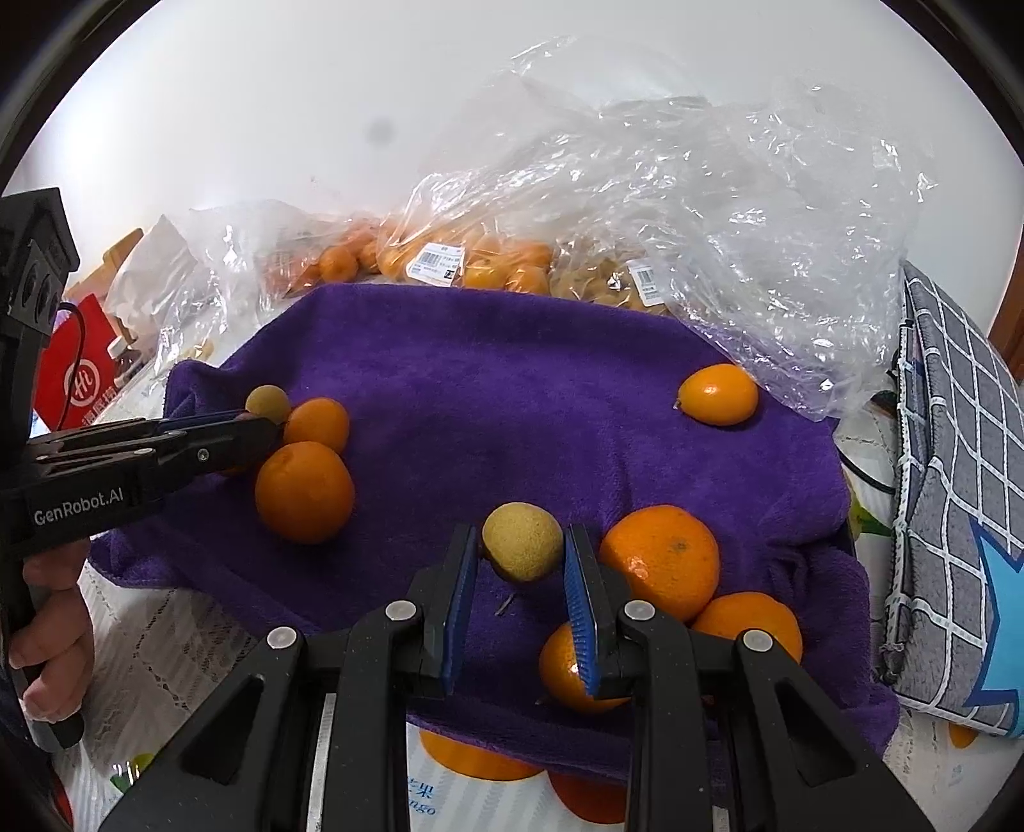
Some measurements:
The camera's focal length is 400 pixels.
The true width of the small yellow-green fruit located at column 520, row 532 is 0.9 inches.
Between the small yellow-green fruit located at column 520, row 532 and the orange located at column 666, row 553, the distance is 1.7 inches.
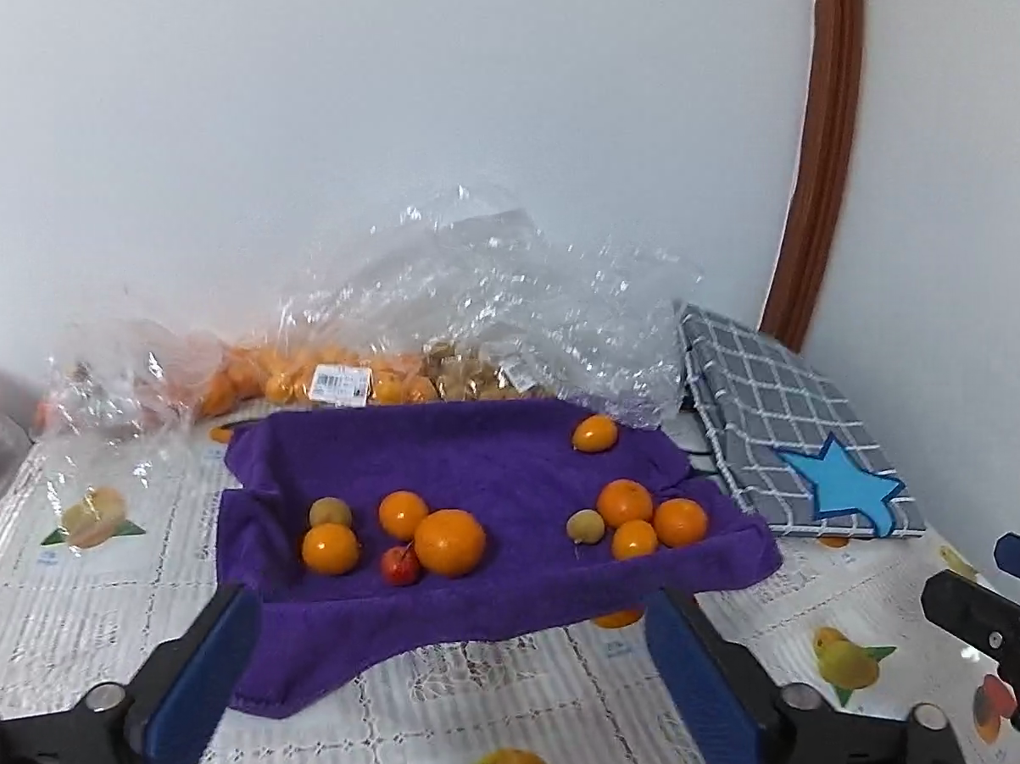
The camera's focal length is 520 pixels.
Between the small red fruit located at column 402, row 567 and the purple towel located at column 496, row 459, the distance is 6.4 inches.
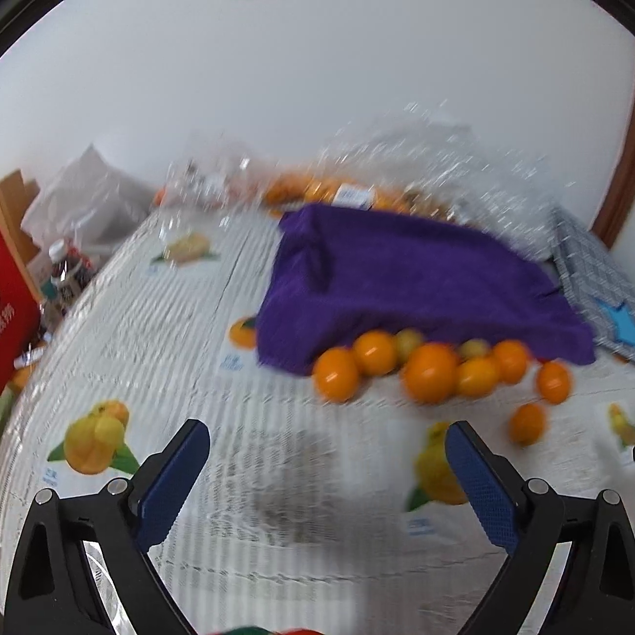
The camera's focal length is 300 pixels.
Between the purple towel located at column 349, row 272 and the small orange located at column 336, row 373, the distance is 6.0 inches.
